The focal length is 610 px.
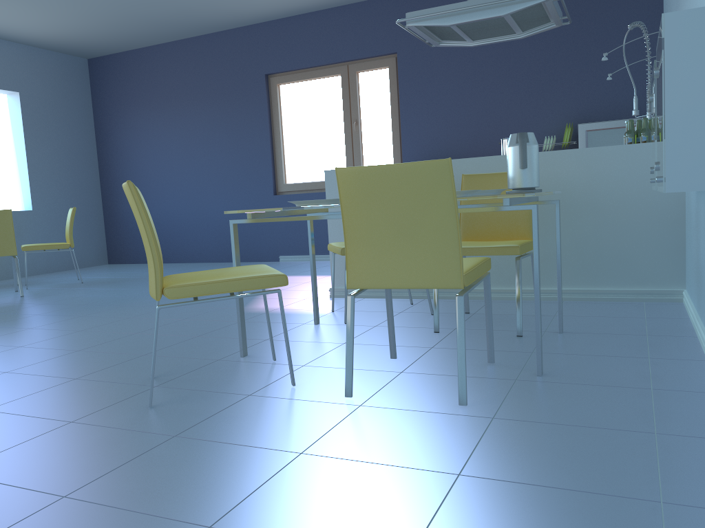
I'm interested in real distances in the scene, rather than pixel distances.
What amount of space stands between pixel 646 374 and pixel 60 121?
6941 millimetres

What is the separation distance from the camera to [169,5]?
5649 millimetres

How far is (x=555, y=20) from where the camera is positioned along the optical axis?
3567 mm

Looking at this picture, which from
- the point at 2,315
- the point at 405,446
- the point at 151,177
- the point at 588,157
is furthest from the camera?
the point at 151,177

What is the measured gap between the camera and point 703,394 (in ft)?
5.63

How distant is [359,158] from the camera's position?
6.10m

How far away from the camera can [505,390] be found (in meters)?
1.85

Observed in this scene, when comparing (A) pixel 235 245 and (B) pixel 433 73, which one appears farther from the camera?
(B) pixel 433 73

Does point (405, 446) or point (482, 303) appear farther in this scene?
point (482, 303)

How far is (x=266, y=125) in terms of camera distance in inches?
254

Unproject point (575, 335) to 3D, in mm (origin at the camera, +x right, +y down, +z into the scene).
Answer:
(908, 292, 2481)

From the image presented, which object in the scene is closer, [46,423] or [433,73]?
[46,423]

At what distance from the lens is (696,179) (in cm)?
155

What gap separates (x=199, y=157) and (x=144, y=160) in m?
0.80

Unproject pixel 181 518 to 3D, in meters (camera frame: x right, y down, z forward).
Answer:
(-0.33, 0.50, 1.19)

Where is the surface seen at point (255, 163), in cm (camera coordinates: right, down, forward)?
(-105, -108, 656)

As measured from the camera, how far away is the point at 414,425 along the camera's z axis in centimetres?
161

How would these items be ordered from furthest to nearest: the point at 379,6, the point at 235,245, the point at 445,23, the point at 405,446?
the point at 379,6, the point at 445,23, the point at 235,245, the point at 405,446

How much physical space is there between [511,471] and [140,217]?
49.5 inches

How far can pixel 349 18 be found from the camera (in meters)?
5.93

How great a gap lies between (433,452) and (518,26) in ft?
9.65

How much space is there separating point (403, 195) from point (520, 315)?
1046 millimetres

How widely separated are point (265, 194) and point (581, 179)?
4005 mm
